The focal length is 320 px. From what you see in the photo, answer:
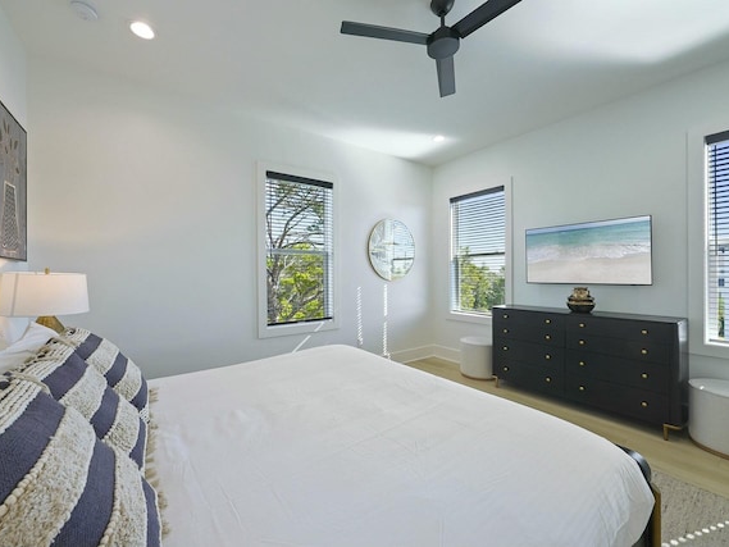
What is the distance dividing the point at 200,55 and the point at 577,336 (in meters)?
3.76

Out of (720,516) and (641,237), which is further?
(641,237)

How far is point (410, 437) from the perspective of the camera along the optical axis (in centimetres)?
118

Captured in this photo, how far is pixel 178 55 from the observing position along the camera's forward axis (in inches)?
88.3

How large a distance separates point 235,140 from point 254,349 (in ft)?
6.68

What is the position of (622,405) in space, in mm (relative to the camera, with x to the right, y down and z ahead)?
(2075, 1070, 2678)

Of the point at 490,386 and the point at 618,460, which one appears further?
the point at 490,386

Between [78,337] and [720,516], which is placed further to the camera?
[720,516]

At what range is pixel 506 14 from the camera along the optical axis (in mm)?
1965

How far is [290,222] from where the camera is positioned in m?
3.44

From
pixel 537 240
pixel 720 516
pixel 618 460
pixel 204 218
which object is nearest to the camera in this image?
pixel 618 460

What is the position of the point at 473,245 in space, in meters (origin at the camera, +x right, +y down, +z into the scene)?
(1.45, -0.38, 4.37)

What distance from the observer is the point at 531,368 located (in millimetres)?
3248

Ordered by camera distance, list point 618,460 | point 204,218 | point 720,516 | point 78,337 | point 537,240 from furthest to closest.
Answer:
point 537,240 → point 204,218 → point 720,516 → point 78,337 → point 618,460

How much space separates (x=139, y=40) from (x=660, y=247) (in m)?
4.30

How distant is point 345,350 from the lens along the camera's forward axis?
2351 millimetres

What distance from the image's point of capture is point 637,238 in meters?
2.90

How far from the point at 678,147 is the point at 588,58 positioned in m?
1.14

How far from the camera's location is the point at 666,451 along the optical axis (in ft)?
7.63

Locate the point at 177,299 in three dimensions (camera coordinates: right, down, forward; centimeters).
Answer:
(-163, 22, 272)

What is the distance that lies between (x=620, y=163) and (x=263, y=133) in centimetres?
341

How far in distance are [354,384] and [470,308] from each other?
10.2 ft

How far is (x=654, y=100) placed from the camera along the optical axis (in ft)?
9.30
